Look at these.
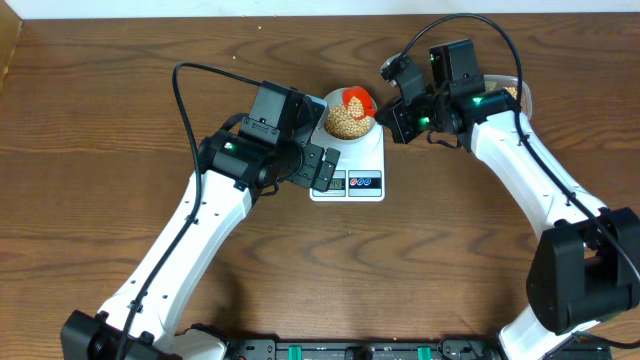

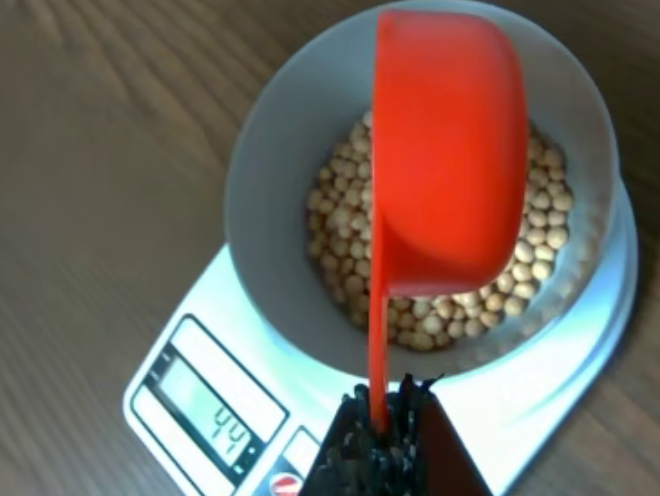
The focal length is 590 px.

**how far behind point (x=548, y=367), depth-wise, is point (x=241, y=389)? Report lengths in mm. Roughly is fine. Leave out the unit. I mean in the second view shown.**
61

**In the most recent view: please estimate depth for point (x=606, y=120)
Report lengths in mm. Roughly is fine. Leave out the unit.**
149

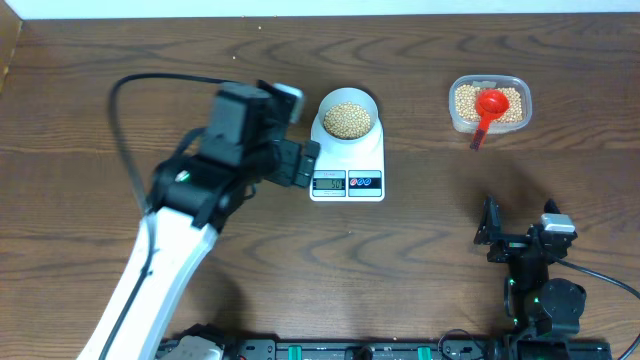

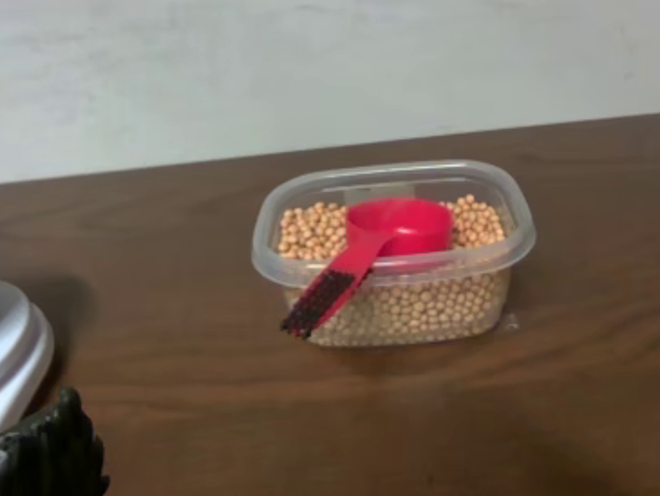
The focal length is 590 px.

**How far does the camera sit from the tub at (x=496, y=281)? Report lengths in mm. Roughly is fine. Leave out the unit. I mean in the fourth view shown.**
319

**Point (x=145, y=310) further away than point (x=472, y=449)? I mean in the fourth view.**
Yes.

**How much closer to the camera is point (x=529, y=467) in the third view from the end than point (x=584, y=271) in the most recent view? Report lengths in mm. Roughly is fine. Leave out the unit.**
167

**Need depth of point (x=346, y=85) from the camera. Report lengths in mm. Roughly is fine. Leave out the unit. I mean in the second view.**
208

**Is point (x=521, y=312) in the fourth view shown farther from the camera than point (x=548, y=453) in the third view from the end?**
Yes.

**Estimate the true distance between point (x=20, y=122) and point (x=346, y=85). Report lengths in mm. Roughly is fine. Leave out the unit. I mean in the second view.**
252

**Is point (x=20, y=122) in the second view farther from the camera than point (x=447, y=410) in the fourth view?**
Yes.

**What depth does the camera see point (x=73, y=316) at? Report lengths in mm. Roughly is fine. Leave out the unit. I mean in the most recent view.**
423

